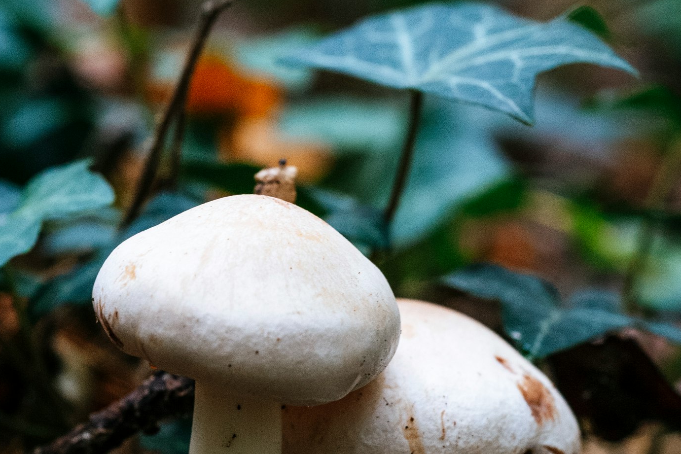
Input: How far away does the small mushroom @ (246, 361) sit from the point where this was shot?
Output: about 0.173 meters
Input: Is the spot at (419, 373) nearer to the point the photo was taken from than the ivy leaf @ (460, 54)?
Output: yes
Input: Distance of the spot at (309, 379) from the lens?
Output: about 0.175 meters
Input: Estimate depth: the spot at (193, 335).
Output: about 0.172 meters
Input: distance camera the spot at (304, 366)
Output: about 0.174 meters
